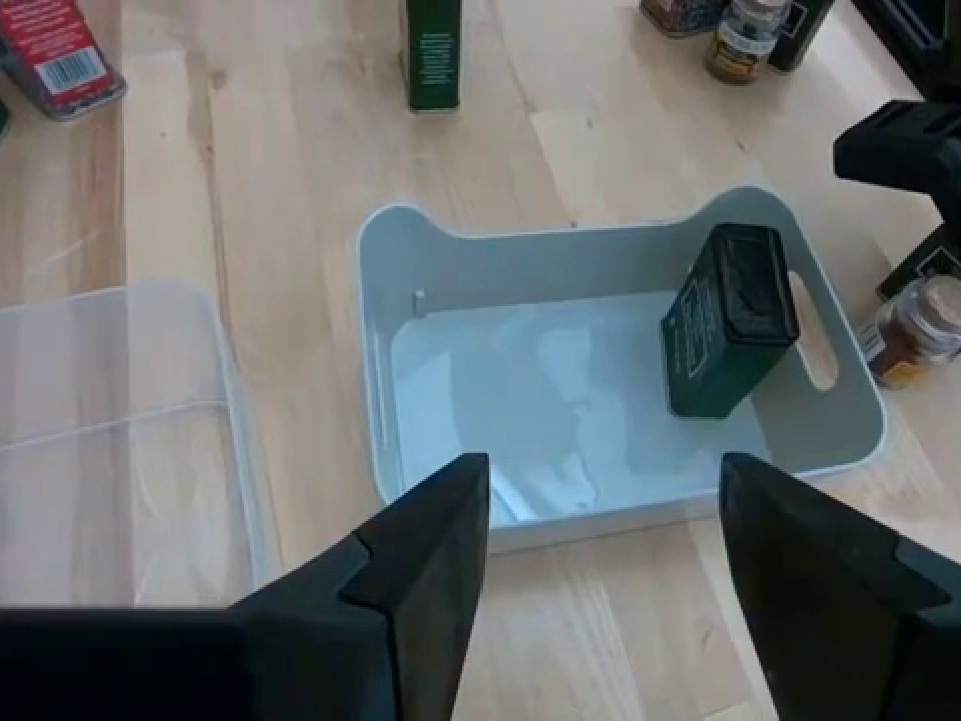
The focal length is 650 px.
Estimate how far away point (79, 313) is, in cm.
31.1
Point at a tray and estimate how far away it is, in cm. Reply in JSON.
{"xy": [509, 319], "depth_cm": 34.0}
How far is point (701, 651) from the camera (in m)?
0.278
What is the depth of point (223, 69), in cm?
39.8
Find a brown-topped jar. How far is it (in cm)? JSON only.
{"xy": [923, 329], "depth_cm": 31.2}
